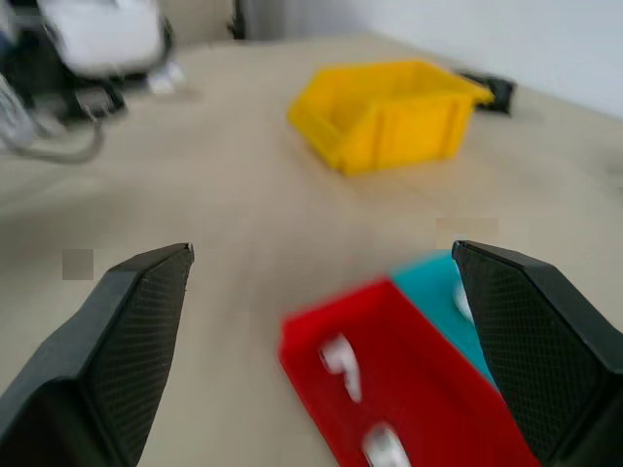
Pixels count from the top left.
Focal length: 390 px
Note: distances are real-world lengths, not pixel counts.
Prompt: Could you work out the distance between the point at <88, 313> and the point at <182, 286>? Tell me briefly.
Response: Looks like 3.1 centimeters.

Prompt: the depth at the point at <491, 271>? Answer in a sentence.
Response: The point at <491, 271> sits about 8.4 centimeters away.

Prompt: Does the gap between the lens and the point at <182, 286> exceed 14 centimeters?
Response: nope

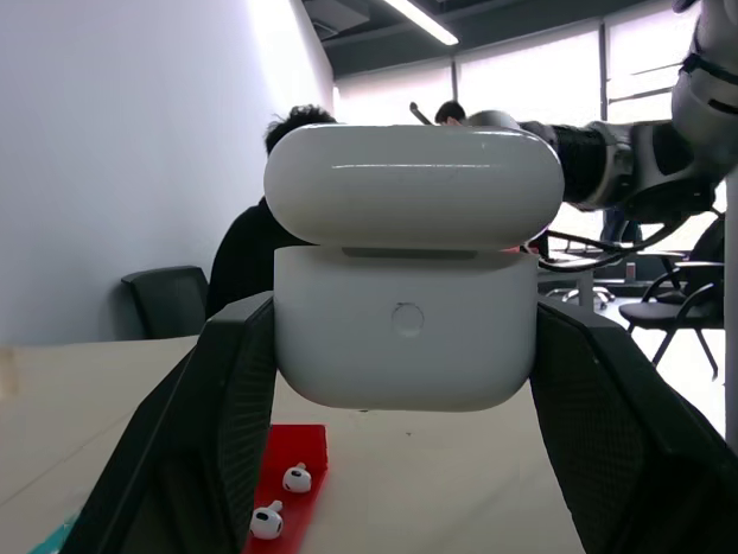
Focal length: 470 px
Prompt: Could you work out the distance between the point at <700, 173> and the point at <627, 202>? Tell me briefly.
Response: Looks like 5.0 centimeters.

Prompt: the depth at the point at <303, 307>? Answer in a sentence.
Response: The point at <303, 307> sits about 8.7 centimeters away.

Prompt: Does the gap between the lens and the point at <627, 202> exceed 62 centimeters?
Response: nope

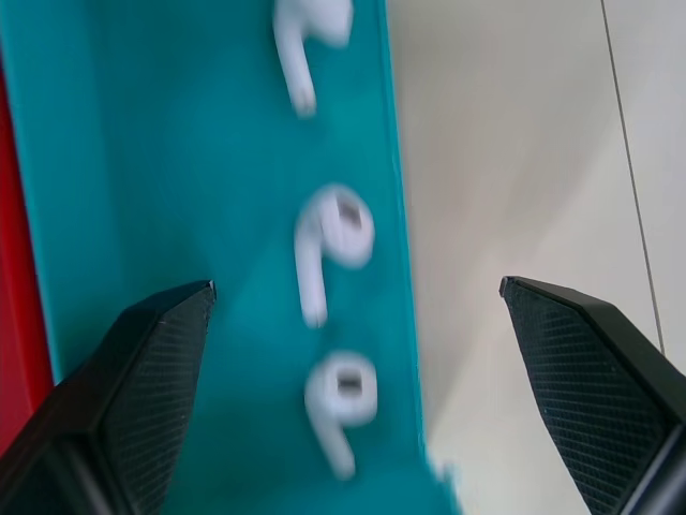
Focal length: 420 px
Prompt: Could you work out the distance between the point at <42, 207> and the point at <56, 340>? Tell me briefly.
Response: Looks like 2.6 centimeters.

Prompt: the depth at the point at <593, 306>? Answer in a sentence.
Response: The point at <593, 306> sits about 7.3 centimeters away.

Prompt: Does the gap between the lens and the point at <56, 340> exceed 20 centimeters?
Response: nope

